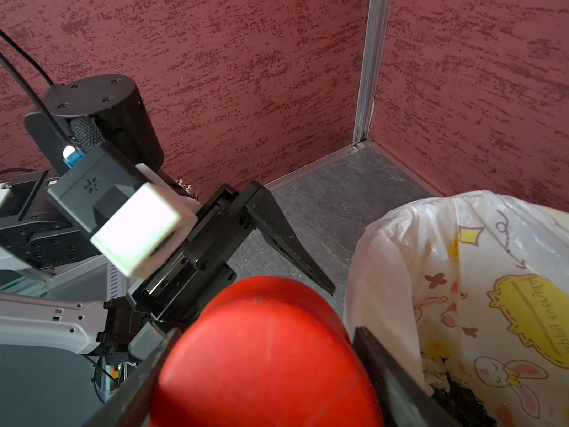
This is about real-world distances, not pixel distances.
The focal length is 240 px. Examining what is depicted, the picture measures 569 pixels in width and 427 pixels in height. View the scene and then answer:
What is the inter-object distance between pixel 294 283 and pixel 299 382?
3.3cm

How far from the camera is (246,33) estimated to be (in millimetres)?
481

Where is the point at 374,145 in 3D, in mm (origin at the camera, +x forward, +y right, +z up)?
(790, 284, 203)

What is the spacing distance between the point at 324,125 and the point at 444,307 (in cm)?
56.3

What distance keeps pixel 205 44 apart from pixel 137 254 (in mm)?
504

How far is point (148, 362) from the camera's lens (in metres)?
0.07

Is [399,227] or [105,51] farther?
[105,51]

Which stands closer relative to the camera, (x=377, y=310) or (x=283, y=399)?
(x=283, y=399)

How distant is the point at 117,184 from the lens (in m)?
0.09

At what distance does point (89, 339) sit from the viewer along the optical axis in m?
0.33

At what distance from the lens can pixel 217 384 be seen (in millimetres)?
64

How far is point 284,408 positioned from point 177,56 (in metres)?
0.55

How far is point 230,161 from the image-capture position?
2.175ft

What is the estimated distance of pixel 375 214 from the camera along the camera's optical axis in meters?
0.62

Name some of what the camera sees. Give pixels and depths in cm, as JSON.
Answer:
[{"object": "cap", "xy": [267, 362], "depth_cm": 6.5}, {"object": "white printed bag", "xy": [482, 259], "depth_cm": 26.0}]

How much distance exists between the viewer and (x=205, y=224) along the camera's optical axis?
0.17 metres

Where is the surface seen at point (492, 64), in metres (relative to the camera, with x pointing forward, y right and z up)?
(0.445, 0.359, 0.241)

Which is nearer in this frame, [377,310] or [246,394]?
[246,394]
